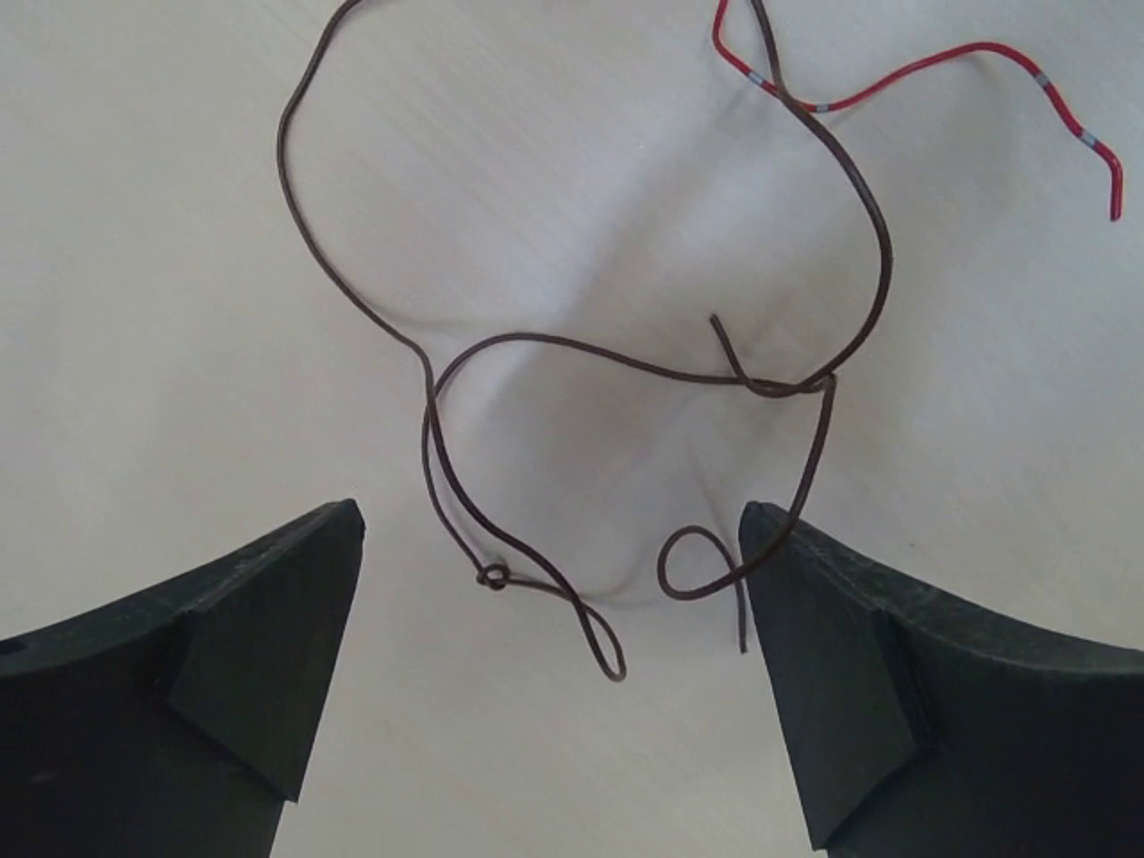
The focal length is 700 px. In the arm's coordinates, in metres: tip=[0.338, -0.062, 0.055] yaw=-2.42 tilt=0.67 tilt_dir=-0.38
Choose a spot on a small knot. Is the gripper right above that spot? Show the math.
Small knot: pixel (494, 576)
Going straight down, the gripper lands at: (604, 458)
Gap right in the picture: about -0.034 m
Gap up in the picture: about -0.041 m
Picture right, in the arm's axes = (cos(yaw), sin(yaw)) = (cos(-2.42), sin(-2.42)) = (-0.751, -0.661)
Picture up, in the arm's axes = (-sin(yaw), cos(yaw)) = (0.661, -0.751)
Move = gap right * picture right + gap up * picture up = -0.034 * (-0.751, -0.661) + (-0.041) * (0.661, -0.751) = (-0.002, 0.053) m
Target = tip + move = (0.338, -0.062) + (-0.002, 0.053) = (0.336, -0.009) m
Length of the move = sqrt((-0.002)^2 + 0.053^2) = 0.053 m
Lined up (within 0.02 m)? 0.053 >= 0.02, so no
